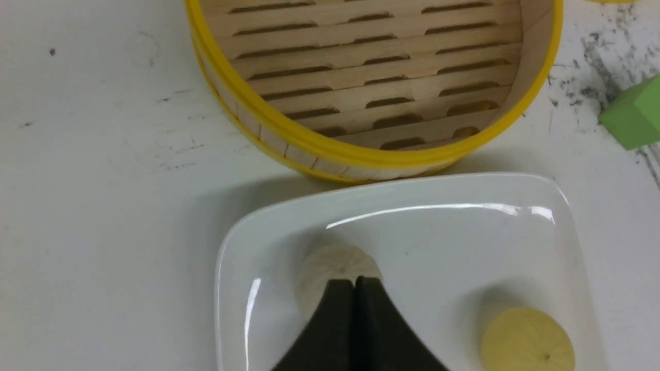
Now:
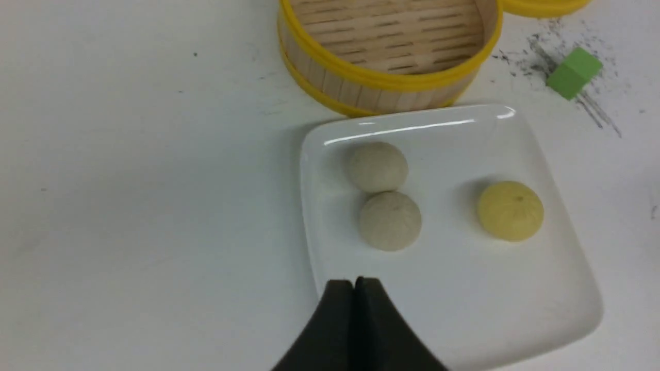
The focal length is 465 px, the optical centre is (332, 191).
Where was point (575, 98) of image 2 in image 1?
[638, 148]
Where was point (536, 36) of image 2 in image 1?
[595, 36]
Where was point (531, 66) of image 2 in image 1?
[581, 89]
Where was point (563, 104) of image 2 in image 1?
[618, 155]
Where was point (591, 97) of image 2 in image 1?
[656, 144]
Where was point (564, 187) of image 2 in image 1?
[601, 291]
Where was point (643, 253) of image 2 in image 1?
out of view
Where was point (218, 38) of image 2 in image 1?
[92, 23]
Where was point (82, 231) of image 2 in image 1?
out of view
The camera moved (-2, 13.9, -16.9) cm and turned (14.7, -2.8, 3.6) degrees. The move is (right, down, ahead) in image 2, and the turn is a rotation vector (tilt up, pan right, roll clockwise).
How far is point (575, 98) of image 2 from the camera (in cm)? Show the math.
Same point in image 1: (638, 148)
Lens distortion: small
Without the rotation = (638, 148) rotated by (-14.7, 2.8, -3.6) degrees = (673, 248)
Disparity in y = 248 - 98 = 150 px
Pixels from centre = 248 - 191 = 57 px
Depth = (focal length * move down - pixels from centre * move ahead) / disparity = (465 * 13.9 - 57 * (-16.9)) / 150 = (6463.5 - (-963.3)) / 150 = 7426.8 / 150 = 49.5 cm
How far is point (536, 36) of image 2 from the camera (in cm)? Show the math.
Same point in image 1: (595, 36)
Lens distortion: small
Without the rotation = (595, 36) rotated by (-14.7, 2.8, -3.6) degrees = (604, 142)
Disparity in y = 142 - 36 = 106 px
Pixels from centre = 142 - 191 = -49 px
Depth = (focal length * move down - pixels from centre * move ahead) / disparity = (465 * 13.9 - (-49) * (-16.9)) / 106 = (6463.5 - 828.1) / 106 = 5635.4 / 106 = 53.2 cm
